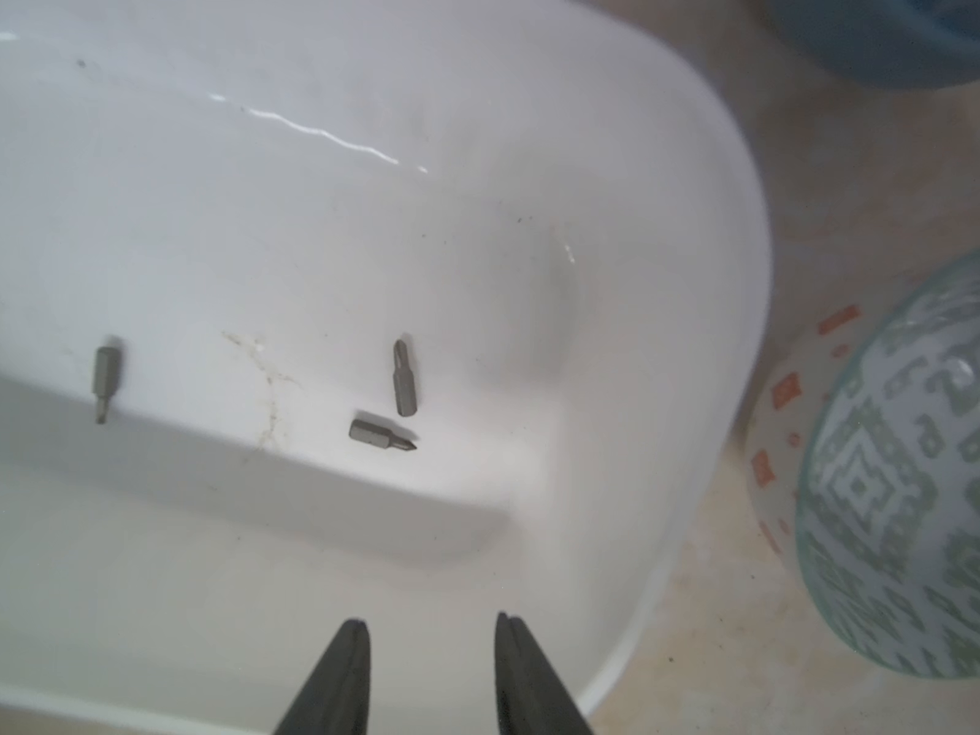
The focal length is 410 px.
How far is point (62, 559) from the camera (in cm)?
12.6
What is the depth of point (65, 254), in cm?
13.9
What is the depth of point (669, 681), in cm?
18.7
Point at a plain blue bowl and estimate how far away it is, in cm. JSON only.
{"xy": [880, 42], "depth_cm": 10.2}
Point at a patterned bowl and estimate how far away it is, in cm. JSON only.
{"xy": [914, 502], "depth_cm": 15.5}
